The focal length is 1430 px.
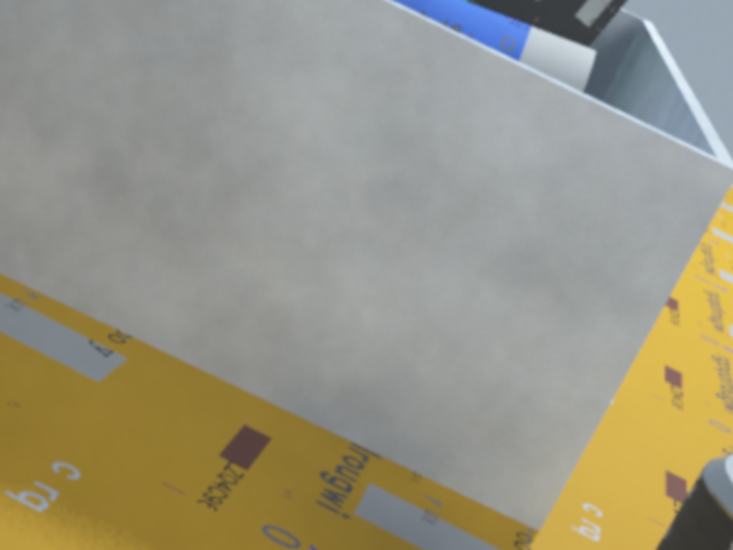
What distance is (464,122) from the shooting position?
1.822 ft

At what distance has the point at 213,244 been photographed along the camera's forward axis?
0.582 metres

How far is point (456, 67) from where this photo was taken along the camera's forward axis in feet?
1.805

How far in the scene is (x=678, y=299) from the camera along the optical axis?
1.086 meters

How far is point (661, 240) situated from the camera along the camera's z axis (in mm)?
557

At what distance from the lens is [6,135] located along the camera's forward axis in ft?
1.909

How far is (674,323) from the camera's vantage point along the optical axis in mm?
1014

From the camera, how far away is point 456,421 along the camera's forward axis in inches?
23.15
